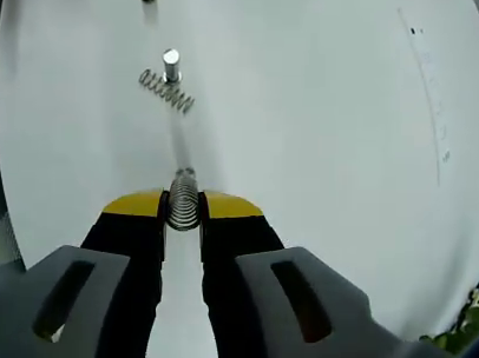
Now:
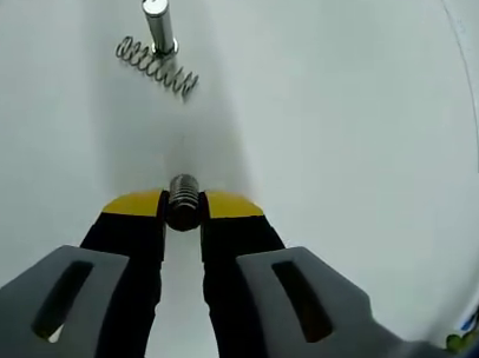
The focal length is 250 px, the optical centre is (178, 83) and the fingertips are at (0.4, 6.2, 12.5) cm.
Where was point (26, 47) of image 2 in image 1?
[64, 69]
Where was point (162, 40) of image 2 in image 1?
[171, 75]
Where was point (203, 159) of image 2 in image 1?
[197, 165]
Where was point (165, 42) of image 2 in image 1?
[173, 75]
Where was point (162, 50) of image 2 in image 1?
[171, 79]
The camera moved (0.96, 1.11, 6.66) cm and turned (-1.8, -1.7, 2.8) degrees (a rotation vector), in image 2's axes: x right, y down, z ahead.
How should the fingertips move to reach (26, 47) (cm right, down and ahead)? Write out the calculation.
In image 1: (64, 69)
Lens distortion: too large to triangulate
Estimated depth ≈ 16.4 cm
Right of the camera ≈ -11.5 cm
Down from the camera ≈ -2.7 cm
From the fingertips = (right, down, depth) - fingertips = (-11.5, -2.7, 16.4) - (0.4, 6.2, 12.5) = (-11.9, -8.9, 3.9) cm
Is that point where the fingertips would close? no
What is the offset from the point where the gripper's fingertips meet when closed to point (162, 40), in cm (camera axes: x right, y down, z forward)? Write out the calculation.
In image 1: (171, 75)
Lens distortion: small
With the camera's turn undone = (171, 75) rotated by (1.8, 1.7, -2.8) degrees = (178, 67)
Disparity in y = 67 - 40 = 27 px
Pixels from centre = 67 - 83 = -16 px
Depth = (focal length · move down - pixels from centre · move ahead) / disparity = (250 · 1.11 - (-16) · 6.66) / 27 = (277.5 - (-106.56)) / 27 = 384.06 / 27 = 14.2 cm
Right of the camera = (x - centre x) · depth / focal length = (162 - 178) · 14.2 / 250 = -0.9 cm
Down from the camera = (y - centre y) · depth / focal length = (40 - 83) · 14.2 / 250 = -2.4 cm
From the fingertips = (right, down, depth) - fingertips = (-0.9, -2.4, 14.2) - (0.4, 6.2, 12.5) = (-1.3, -8.6, 1.7) cm
Is that point where the fingertips would close? no
